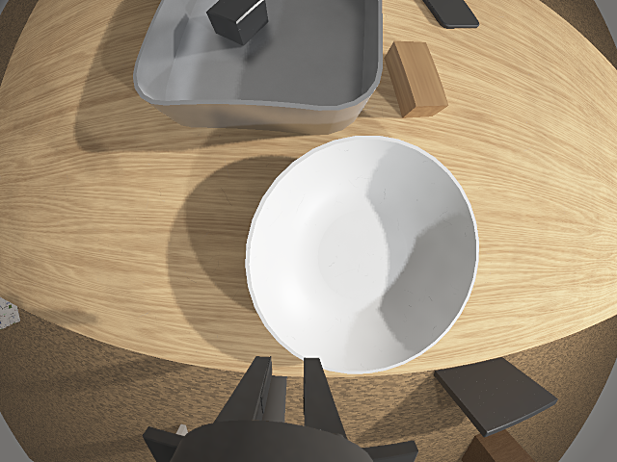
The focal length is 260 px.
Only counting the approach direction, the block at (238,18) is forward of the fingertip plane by 2.7 inches.
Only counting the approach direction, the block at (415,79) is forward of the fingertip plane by 3.2 inches.
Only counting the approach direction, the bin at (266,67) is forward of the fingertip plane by 4.2 inches.
